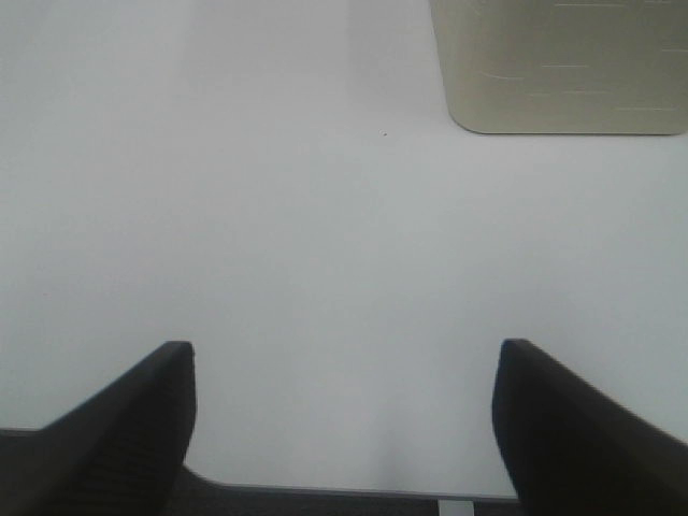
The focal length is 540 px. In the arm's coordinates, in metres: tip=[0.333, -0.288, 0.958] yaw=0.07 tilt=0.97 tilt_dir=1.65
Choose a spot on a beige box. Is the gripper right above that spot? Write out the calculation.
Beige box: pixel (598, 67)
Going straight down, the gripper lands at: (342, 515)
Gap right in the picture ~ 0.185 m
Gap up in the picture ~ 0.277 m
Picture right, in the arm's axes = (cos(yaw), sin(yaw)) = (cos(0.07), sin(0.07)) = (0.998, 0.070)
Picture up, in the arm's axes = (-sin(yaw), cos(yaw)) = (-0.070, 0.998)
Move = gap right * picture right + gap up * picture up = 0.185 * (0.998, 0.070) + 0.277 * (-0.070, 0.998) = (0.165, 0.289) m
Target = tip + move = (0.333, -0.288) + (0.165, 0.289) = (0.498, 0.001) m
Length of the move = sqrt(0.165**2 + 0.289**2) = 0.333 m
Lined up (within 0.02 m)? 0.333 >= 0.02, so no
